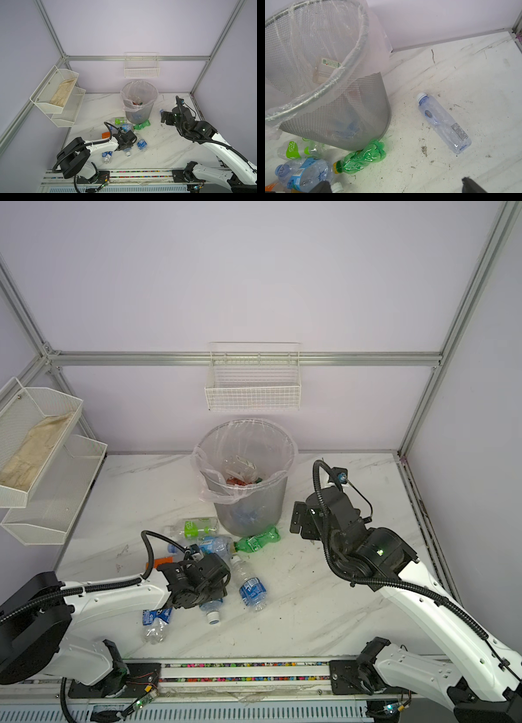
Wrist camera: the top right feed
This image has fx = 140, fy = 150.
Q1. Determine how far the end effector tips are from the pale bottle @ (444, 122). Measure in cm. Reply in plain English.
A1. The distance from the fingertips to the pale bottle @ (444, 122) is 29.4 centimetres.

